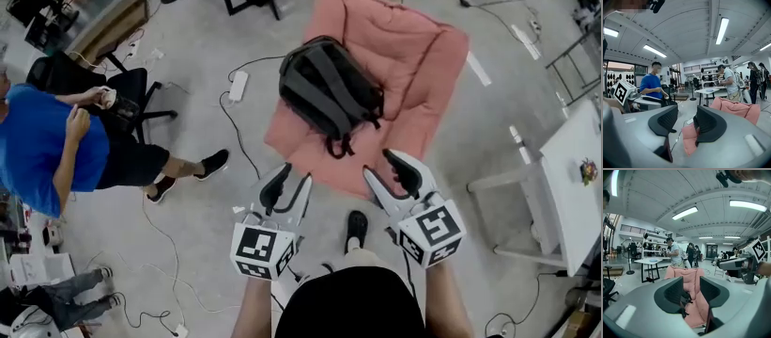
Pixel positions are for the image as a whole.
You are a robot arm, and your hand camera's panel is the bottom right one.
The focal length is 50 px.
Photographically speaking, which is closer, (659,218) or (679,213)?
(679,213)

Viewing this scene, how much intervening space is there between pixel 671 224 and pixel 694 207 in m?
2.416

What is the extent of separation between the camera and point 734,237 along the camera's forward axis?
105.56 inches

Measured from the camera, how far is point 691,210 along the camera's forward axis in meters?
1.339

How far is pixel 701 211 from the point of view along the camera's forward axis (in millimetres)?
1672

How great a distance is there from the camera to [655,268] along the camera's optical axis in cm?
243.9

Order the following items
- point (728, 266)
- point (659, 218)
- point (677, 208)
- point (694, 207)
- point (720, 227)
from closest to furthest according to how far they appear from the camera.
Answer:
point (728, 266)
point (694, 207)
point (677, 208)
point (659, 218)
point (720, 227)

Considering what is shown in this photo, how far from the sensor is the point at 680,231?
155.44 inches

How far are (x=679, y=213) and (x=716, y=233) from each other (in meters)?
3.535

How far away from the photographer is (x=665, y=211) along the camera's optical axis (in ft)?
6.104

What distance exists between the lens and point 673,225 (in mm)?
3350

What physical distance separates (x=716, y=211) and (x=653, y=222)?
11.136ft

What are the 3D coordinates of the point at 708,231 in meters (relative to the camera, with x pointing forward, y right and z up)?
(3.519, 1.700, 1.820)

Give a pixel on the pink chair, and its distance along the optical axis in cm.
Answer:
[691,278], 78.2 cm

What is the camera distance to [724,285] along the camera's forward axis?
0.052 meters

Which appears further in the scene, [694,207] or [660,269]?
[660,269]

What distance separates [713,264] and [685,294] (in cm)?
434.5

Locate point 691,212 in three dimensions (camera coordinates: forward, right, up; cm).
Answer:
(144.0, 14.9, 146.6)
